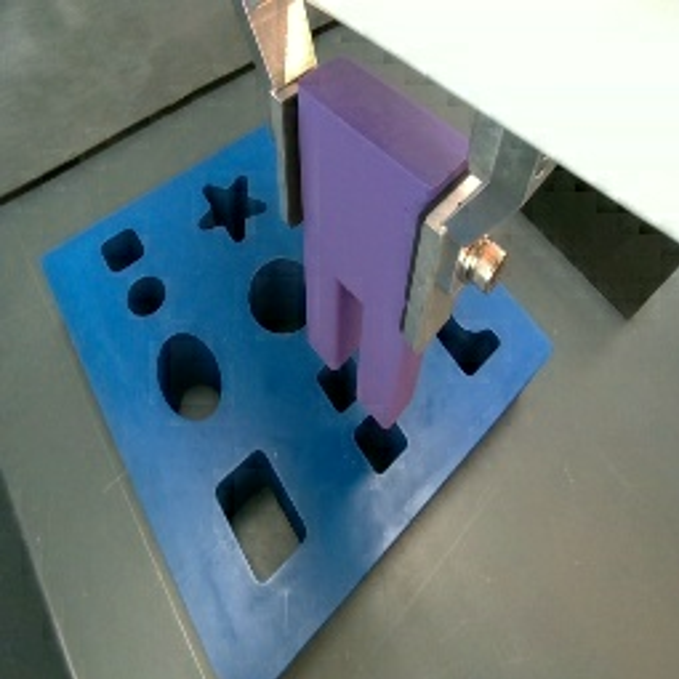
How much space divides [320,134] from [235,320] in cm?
13.4

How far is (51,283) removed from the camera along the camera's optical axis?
247mm

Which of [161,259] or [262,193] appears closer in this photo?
[161,259]

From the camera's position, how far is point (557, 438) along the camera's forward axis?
290 millimetres

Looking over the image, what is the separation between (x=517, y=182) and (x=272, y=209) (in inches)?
8.42

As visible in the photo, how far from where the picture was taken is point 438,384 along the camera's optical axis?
0.24m

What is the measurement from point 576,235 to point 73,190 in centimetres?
41.7

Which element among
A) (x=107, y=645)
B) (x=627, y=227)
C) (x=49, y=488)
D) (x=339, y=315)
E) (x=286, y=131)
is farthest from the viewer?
(x=627, y=227)

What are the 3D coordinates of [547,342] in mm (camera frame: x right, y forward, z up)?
(129, 260, -1)

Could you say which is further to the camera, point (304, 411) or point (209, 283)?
point (209, 283)

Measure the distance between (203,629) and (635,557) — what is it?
25.8cm

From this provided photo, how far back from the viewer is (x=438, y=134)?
12.0 cm

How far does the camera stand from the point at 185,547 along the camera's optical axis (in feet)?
0.64

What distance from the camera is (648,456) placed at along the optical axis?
11.41 inches

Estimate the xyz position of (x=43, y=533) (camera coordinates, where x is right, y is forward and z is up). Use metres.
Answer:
(-0.172, 0.237, -0.085)

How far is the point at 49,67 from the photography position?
331mm

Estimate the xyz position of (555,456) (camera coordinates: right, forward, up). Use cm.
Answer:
(14.7, 28.4, -6.0)

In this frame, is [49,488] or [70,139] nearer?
[49,488]

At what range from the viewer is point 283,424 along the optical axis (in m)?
0.22

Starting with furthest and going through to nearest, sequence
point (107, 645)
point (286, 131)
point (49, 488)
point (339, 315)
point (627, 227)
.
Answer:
1. point (627, 227)
2. point (49, 488)
3. point (107, 645)
4. point (339, 315)
5. point (286, 131)

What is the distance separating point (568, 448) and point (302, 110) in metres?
0.25

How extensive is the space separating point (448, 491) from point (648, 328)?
205 millimetres

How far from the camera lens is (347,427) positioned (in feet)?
0.74
